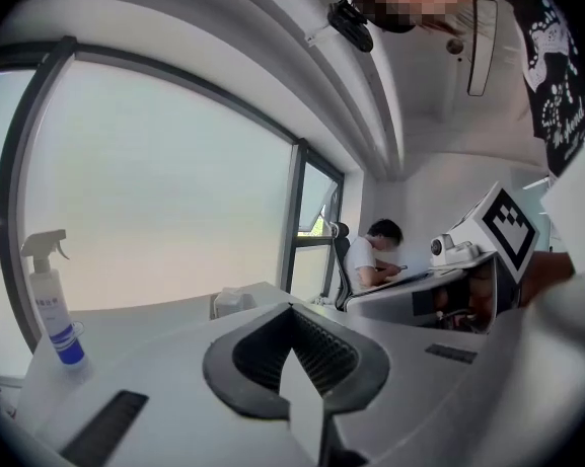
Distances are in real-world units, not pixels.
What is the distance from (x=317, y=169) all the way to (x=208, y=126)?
113.1 centimetres

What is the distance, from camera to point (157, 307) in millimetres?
340

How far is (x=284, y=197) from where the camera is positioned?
1227mm

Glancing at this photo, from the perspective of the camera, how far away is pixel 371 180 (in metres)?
2.07

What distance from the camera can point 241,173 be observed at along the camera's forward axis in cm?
89.9

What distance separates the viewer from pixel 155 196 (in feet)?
1.82

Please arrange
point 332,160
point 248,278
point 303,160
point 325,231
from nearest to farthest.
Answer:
point 248,278
point 303,160
point 332,160
point 325,231

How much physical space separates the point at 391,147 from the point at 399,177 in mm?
869

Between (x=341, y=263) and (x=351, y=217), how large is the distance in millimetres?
783

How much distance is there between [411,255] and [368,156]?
1667 mm

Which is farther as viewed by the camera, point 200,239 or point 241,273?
point 241,273

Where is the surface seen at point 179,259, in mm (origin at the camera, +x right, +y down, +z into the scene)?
(-585, 141, 685)

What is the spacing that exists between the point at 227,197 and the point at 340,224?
3.255 feet

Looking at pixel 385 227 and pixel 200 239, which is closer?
pixel 200 239

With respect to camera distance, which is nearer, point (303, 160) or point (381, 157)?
point (303, 160)

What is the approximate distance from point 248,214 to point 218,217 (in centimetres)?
21.6

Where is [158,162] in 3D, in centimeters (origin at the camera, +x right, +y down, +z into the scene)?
(-62.6, -32.8, 53.4)

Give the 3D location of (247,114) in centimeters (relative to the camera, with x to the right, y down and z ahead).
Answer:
(-28.7, -76.2, 80.6)

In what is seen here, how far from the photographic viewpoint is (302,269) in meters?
1.58

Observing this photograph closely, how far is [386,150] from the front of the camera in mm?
1401

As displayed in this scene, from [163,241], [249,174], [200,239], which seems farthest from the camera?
[249,174]

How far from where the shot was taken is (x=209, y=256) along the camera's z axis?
32.03 inches

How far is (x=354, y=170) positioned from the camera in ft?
5.52
